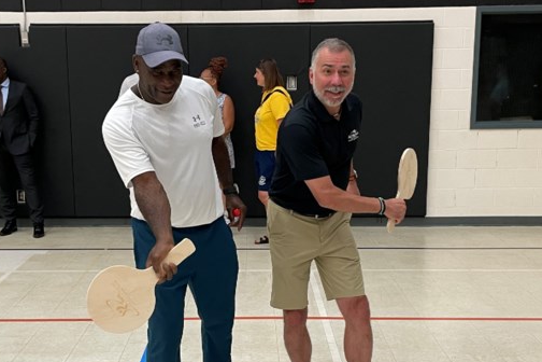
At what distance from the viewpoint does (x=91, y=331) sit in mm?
4994

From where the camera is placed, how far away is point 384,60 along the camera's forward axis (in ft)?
28.3

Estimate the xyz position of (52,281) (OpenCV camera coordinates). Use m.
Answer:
(-1.97, 0.90, 6.32)

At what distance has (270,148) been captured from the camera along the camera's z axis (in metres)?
7.26

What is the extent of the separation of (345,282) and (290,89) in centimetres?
545

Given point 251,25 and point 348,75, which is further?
point 251,25

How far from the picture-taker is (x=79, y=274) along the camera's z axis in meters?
6.59

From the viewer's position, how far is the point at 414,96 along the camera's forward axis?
28.5 ft

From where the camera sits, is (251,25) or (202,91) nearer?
(202,91)

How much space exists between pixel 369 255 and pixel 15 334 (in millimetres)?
3749

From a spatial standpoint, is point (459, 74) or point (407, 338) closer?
point (407, 338)

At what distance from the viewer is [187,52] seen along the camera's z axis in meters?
8.55

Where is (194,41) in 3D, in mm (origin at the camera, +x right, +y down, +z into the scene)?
(-907, -1626, 8533)

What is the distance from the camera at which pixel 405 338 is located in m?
4.88

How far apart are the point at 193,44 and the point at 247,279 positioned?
3374mm

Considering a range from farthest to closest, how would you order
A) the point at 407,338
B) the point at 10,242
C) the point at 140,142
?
1. the point at 10,242
2. the point at 407,338
3. the point at 140,142

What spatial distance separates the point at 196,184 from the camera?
124 inches

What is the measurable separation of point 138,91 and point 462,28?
639cm

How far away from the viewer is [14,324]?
16.8 feet

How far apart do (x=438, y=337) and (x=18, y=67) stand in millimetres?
6004

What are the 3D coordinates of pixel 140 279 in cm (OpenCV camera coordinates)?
(-53, 40, 288)

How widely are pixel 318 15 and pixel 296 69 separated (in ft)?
2.18

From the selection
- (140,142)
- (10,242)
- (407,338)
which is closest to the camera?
(140,142)
